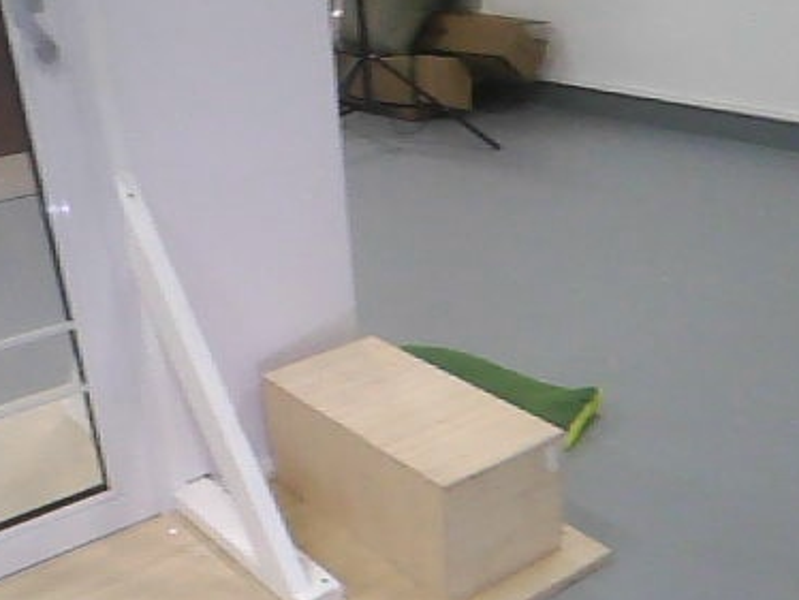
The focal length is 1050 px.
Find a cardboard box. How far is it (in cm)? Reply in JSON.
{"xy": [417, 462], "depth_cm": 146.3}
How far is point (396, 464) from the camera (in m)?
1.486
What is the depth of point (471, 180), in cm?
348.6
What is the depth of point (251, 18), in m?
1.558
